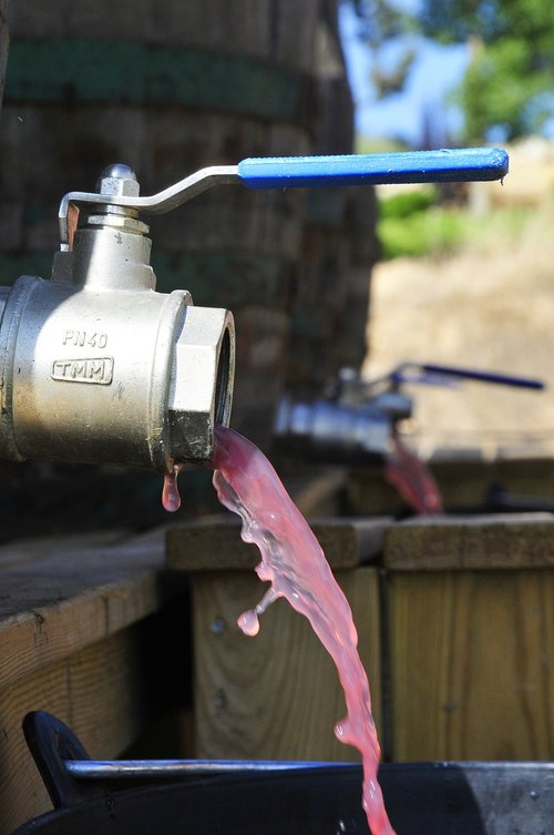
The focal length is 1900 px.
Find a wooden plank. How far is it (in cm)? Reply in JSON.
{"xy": [243, 555], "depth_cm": 116.8}
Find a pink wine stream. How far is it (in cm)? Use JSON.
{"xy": [301, 590], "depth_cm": 95.4}
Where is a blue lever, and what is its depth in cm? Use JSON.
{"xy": [373, 167], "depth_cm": 87.6}
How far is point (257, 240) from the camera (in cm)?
162.8
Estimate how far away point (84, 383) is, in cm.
89.2
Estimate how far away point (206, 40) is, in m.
1.586
